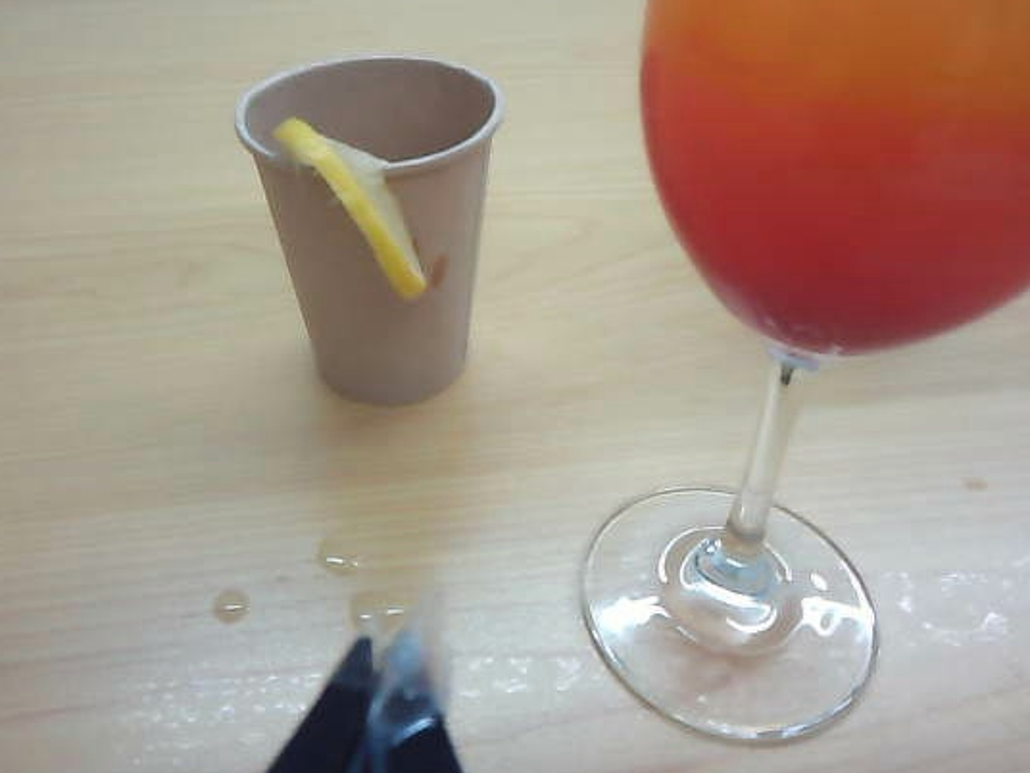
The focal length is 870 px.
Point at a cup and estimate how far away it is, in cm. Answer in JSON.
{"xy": [421, 112], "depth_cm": 28.3}
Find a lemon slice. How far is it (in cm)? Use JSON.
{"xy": [354, 174], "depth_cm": 20.7}
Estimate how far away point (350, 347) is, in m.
0.269
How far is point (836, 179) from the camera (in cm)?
11.7
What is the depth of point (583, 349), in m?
0.309
